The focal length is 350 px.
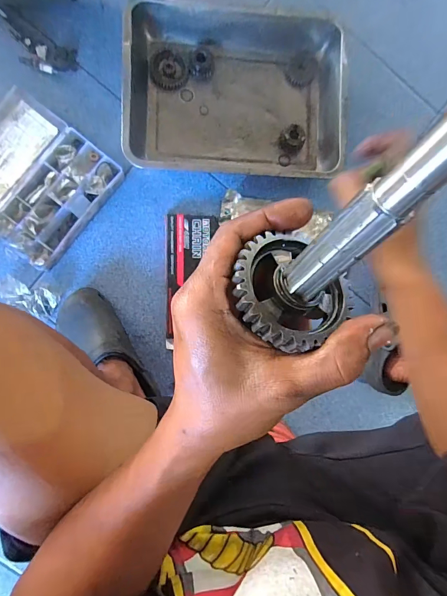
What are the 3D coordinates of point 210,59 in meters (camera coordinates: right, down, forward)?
(-0.024, -0.436, 0.672)

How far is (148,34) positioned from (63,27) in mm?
150

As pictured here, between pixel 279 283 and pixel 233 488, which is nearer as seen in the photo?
pixel 279 283

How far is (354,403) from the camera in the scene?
68.4 cm

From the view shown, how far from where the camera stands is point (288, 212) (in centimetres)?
18.0

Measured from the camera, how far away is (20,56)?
0.64m

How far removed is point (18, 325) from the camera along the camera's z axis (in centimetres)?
23.0

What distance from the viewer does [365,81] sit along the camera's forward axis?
28.90 inches

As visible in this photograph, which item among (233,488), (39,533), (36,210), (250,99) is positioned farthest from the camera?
(250,99)

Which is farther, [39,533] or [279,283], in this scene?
[39,533]

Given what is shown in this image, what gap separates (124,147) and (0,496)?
0.54 metres

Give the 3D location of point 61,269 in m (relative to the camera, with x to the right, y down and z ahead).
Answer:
(-0.294, -0.049, 0.645)

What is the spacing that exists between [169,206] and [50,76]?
30.2cm

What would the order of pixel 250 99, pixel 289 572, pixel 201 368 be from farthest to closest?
pixel 250 99 → pixel 289 572 → pixel 201 368

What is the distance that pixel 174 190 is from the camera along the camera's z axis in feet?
2.21

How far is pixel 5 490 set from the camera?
22.2 cm

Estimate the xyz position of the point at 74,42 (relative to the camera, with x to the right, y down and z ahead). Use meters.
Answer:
(-0.266, -0.455, 0.661)

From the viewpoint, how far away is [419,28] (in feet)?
2.39

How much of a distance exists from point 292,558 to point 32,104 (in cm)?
75.3

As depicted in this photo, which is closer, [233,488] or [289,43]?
[233,488]

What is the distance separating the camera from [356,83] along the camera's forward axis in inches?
29.14

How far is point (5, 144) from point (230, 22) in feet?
1.50

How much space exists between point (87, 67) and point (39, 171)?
0.717ft
